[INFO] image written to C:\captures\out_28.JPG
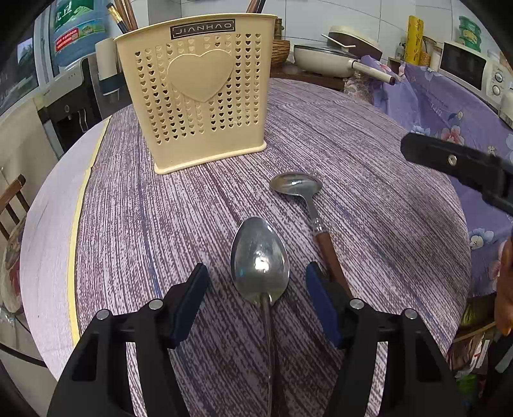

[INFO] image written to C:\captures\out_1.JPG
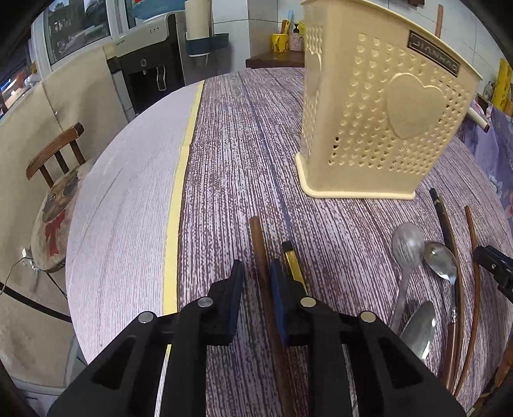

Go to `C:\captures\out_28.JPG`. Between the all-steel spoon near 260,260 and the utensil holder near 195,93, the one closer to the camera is the all-steel spoon.
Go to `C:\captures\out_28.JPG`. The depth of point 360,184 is 185 mm.
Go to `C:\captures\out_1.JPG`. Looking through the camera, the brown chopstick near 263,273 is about 127 mm away.
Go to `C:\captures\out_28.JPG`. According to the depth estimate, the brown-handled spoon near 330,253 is 121 mm from the camera.
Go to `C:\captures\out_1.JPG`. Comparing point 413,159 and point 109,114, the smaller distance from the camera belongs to point 413,159.
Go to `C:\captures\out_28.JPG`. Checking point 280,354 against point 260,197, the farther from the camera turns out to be point 260,197.
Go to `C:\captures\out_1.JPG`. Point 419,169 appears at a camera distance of 129 mm.
